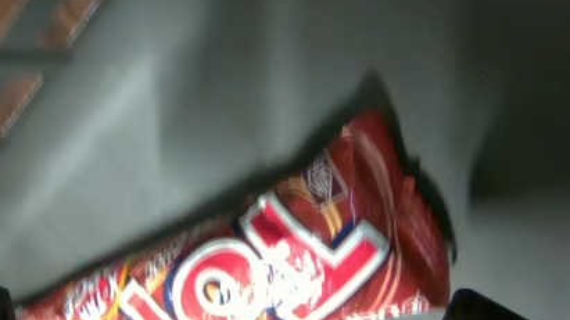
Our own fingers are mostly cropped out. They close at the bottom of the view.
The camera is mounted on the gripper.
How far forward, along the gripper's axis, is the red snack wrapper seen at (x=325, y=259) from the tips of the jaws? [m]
0.015m
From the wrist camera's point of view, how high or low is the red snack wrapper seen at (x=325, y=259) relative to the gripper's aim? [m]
up: 0.002m
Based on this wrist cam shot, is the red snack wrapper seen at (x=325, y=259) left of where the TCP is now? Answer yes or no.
no
